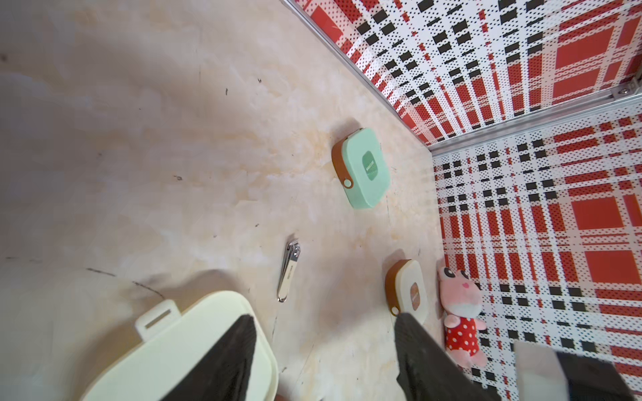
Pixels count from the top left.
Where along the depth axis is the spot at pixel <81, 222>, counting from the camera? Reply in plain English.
The camera sees the spot at pixel <81, 222> at a depth of 0.133 m.
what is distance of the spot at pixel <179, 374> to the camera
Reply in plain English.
The spot at pixel <179, 374> is at a depth of 0.156 m.
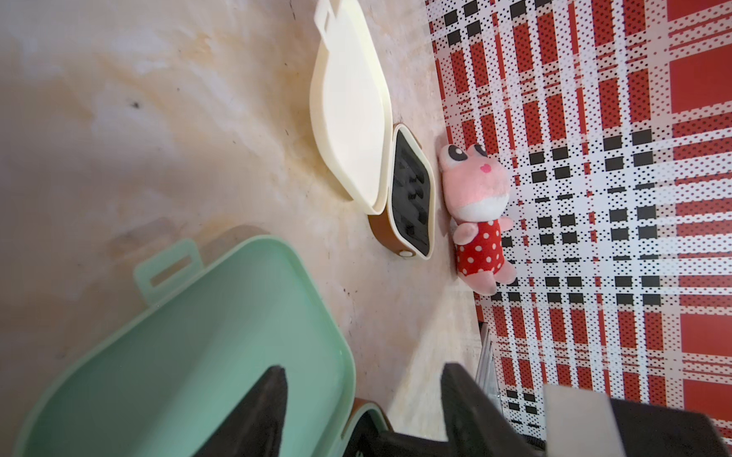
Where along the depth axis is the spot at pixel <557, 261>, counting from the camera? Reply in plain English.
The camera sees the spot at pixel <557, 261> at a depth of 0.519 m.
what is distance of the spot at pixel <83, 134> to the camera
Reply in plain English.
The spot at pixel <83, 134> is at a depth of 0.084 m.
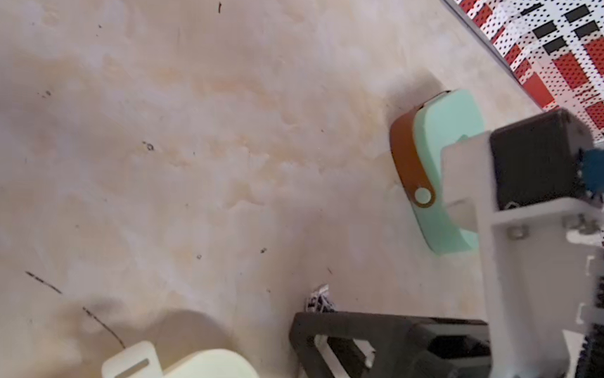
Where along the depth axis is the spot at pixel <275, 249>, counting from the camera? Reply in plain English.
The camera sees the spot at pixel <275, 249> at a depth of 0.247 m.
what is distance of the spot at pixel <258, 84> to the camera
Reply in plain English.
The spot at pixel <258, 84> is at a depth of 0.269 m.
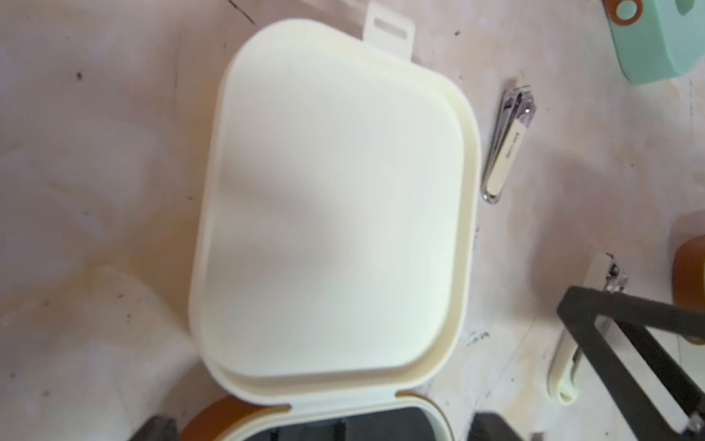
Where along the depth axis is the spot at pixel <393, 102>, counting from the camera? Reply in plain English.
The camera sees the spot at pixel <393, 102> at a depth of 0.154 m.
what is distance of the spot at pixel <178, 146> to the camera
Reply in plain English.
The spot at pixel <178, 146> is at a depth of 0.126 m.
